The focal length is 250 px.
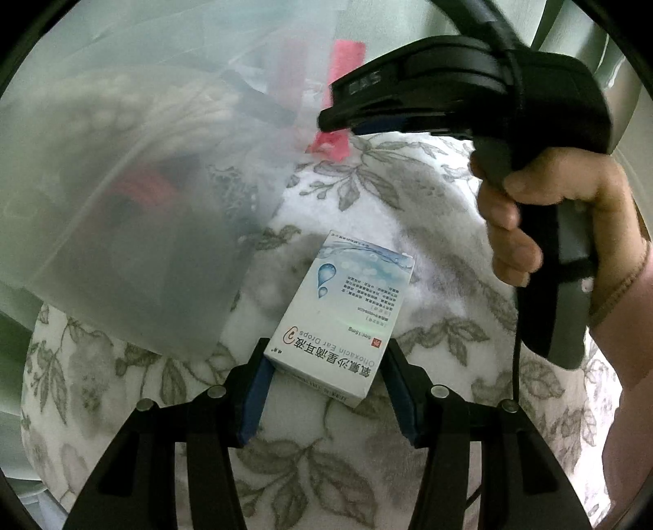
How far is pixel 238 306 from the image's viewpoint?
5.38 inches

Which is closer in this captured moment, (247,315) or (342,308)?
(342,308)

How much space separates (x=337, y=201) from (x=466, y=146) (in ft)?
0.681

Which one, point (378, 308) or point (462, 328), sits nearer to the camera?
point (378, 308)

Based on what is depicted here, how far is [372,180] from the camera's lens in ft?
0.629

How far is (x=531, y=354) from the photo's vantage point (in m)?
0.125

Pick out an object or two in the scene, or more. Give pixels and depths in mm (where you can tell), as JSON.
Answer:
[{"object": "floral cloth", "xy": [408, 213], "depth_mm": 176}, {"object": "roller", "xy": [338, 142], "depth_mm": 181}, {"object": "container", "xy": [114, 171]}]

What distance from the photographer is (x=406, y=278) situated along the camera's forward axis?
0.118m

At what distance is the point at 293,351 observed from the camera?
0.100 metres

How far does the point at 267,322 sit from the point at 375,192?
126 millimetres

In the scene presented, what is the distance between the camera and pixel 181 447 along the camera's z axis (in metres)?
0.095

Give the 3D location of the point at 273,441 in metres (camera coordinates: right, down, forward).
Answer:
(-0.026, 0.079, 0.103)

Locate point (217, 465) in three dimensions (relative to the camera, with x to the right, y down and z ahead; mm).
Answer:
(-27, 47, 46)

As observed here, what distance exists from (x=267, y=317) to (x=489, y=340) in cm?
13.6

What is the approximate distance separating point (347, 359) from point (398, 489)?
0.079m

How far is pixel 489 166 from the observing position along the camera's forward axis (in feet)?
0.270

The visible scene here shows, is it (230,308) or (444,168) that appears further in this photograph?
(444,168)

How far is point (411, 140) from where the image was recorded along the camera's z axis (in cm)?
23.2
